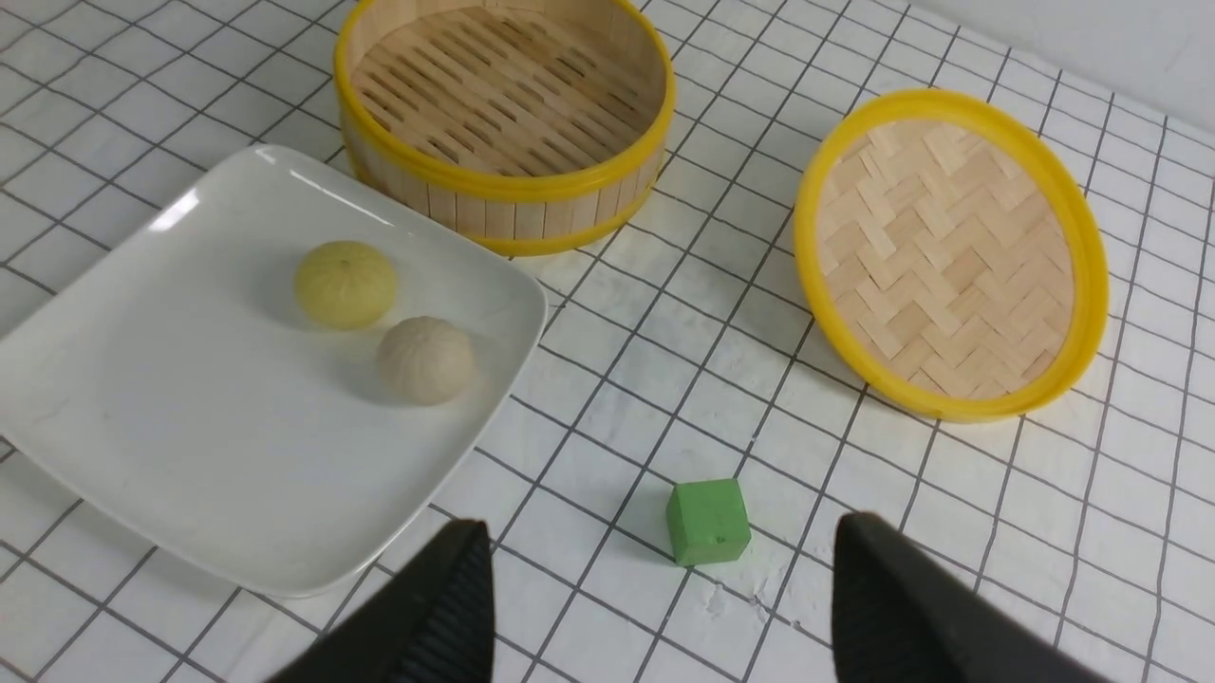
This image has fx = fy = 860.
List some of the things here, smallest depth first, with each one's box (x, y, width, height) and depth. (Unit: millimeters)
1. green block: [666, 479, 85, 87]; 442 mm
2. beige round object: [377, 317, 98, 88]; 467 mm
3. white tray: [0, 146, 546, 451]; 477 mm
4. yellow round object: [294, 241, 103, 89]; 487 mm
5. beige round object: [816, 119, 259, 281]; 585 mm
6. yellow round object: [794, 90, 315, 331]; 586 mm
7. bamboo steamer basket: [334, 0, 341, 255]; 598 mm

